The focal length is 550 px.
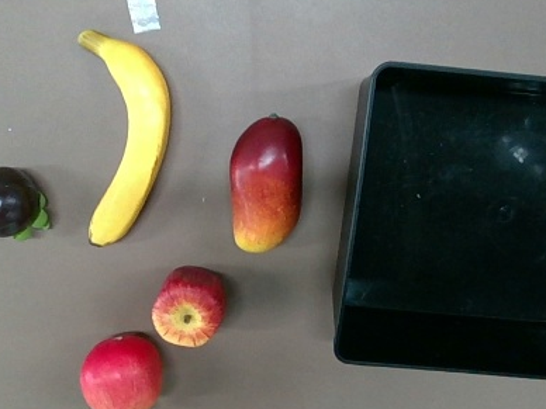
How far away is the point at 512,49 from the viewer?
0.490 metres

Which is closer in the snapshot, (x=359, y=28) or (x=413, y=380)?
(x=359, y=28)

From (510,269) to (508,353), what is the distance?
0.306 ft

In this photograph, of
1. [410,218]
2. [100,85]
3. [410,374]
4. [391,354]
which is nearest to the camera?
[391,354]

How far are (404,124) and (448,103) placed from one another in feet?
0.139

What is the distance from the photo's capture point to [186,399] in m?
0.570

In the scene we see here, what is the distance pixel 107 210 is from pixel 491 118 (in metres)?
0.356

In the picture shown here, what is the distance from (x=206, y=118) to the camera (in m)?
0.500

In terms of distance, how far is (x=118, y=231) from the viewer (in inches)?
19.50

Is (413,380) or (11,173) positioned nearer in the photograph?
(11,173)

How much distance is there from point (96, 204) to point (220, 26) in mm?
201

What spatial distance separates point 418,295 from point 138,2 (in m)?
0.379

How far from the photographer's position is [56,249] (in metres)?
0.528

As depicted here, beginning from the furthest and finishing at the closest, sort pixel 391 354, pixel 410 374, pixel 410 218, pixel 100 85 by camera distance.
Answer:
1. pixel 410 374
2. pixel 410 218
3. pixel 100 85
4. pixel 391 354

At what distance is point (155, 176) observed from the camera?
19.53 inches

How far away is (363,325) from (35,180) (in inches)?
13.34

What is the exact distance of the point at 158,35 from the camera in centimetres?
48.2

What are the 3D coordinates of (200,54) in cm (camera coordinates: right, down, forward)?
(-6.4, -13.2, 48.7)

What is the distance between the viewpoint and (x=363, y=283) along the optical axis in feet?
1.772

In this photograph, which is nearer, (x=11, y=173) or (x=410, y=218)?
(x=11, y=173)

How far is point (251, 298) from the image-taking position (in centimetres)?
54.3

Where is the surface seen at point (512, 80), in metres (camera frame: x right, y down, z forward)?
(0.176, -0.090, 0.408)

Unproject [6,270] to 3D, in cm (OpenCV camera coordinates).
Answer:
(-26.7, 6.6, 53.3)
